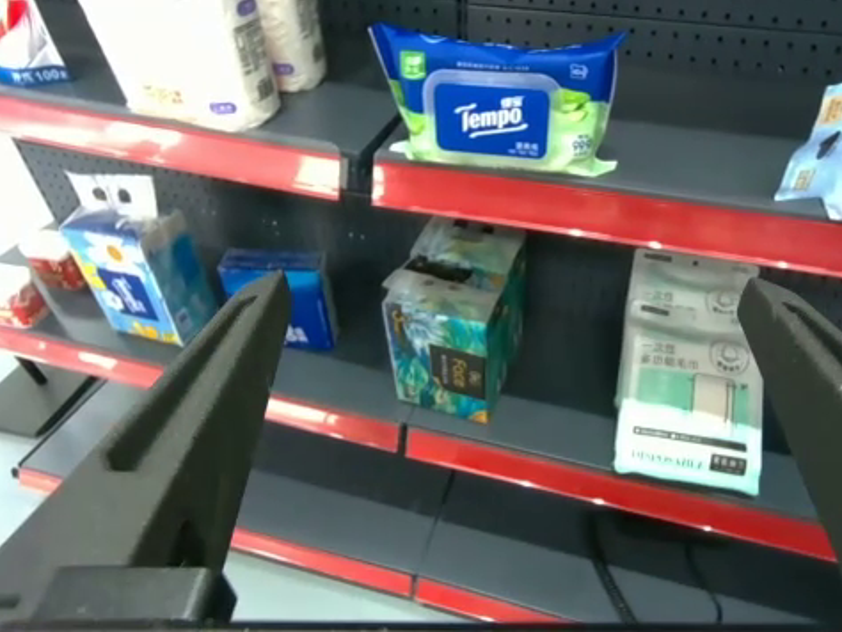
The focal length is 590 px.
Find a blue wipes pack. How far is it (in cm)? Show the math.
Pixel: (501, 105)
Endpoints: (395, 95), (610, 105)
Apparent span = √((610 - 395)² + (105 - 95)²) = 215 px
True span ≈ 17.8 cm
Depth = focal length · true span / apparent span = 590 · 17.8 / 215 = 48.8 cm
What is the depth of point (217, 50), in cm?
50.5
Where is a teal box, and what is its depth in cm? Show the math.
Pixel: (134, 252)
Endpoints: (96, 295), (192, 245)
Apparent span = √((192 - 96)² + (295 - 245)²) = 108 px
True span ≈ 14.8 cm
Depth = focal length · true span / apparent span = 590 · 14.8 / 108 = 80.9 cm
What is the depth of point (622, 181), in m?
0.495
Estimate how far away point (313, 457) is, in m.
1.124
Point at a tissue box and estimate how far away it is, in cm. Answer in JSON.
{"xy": [311, 332], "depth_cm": 84.8}
